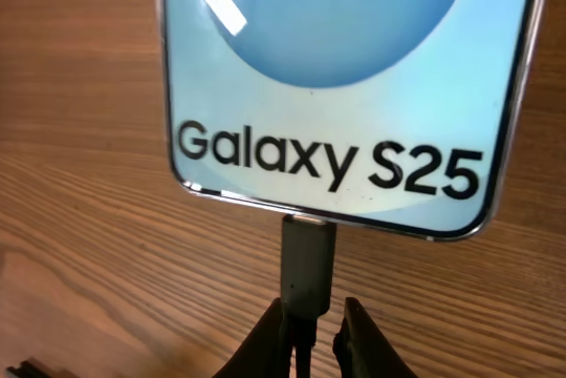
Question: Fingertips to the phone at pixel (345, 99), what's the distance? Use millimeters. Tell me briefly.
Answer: About 61 mm straight-line.

